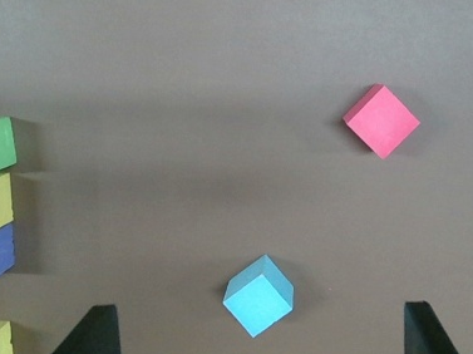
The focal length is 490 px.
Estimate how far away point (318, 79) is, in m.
0.594
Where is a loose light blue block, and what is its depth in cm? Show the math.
Location: (257, 291)
Edges: (233, 316), (285, 276)
Size in pixels = sqrt((285 - 233)**2 + (316 - 276)**2) = 66 px
Actual size ~ 7.9 cm
Distance from the camera = focal length * actual size / size in pixels = 490 * 7.9 / 66 = 58.7 cm
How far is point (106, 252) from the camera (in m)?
0.627
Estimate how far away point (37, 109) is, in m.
0.601
